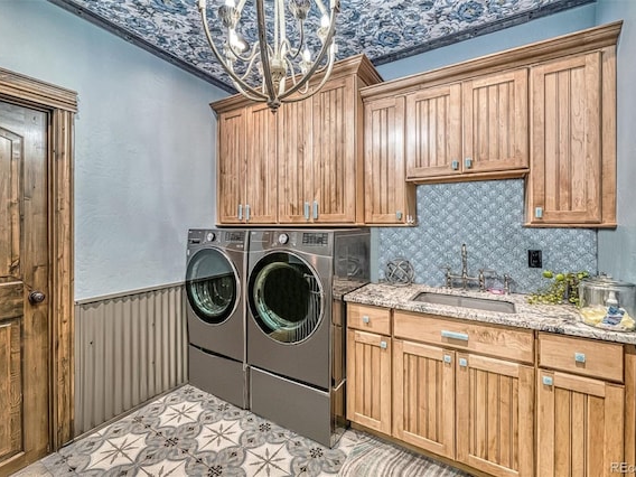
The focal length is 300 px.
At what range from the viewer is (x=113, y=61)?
2.20m

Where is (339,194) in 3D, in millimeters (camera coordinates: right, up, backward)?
(166, 330, -2272)

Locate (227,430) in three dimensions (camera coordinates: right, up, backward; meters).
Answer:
(-0.62, -1.34, -2.13)

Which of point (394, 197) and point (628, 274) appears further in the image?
point (394, 197)

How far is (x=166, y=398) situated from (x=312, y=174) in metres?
2.19

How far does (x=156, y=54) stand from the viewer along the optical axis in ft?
8.04

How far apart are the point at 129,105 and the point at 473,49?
8.54 feet

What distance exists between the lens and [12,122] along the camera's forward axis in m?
1.79

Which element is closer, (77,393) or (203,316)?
(77,393)

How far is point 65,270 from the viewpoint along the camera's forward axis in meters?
1.97

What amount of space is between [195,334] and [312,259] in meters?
1.40

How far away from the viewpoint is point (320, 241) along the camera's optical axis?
1.95 m

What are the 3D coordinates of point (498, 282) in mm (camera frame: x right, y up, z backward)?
(1291, -316, -2138)

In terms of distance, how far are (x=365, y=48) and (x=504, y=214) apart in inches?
66.5

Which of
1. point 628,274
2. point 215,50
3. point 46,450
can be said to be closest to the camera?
point 215,50

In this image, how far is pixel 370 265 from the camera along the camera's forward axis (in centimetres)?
258

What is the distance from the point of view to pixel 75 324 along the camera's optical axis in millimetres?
2046

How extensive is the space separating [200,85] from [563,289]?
328 cm

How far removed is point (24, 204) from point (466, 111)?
279cm

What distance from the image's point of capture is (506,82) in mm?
1826

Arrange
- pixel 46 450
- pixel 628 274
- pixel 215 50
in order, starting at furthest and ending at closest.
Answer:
pixel 46 450
pixel 628 274
pixel 215 50

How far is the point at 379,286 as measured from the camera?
7.86 feet

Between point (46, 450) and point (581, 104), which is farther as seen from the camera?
point (46, 450)
